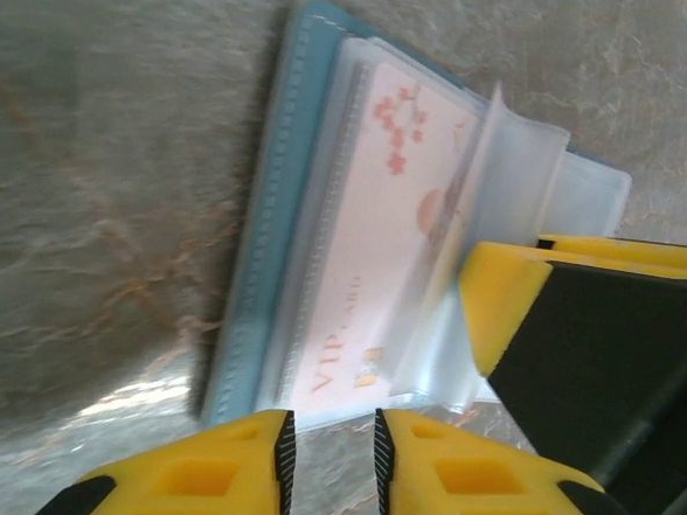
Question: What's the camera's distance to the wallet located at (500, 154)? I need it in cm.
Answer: 14.3 cm.

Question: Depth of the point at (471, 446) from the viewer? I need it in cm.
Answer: 7.3 cm.

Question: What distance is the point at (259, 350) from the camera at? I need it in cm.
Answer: 11.2 cm.

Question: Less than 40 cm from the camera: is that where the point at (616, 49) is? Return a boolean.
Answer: True

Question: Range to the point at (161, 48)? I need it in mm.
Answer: 87 mm.

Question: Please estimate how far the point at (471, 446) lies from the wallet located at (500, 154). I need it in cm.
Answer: 9.7 cm.

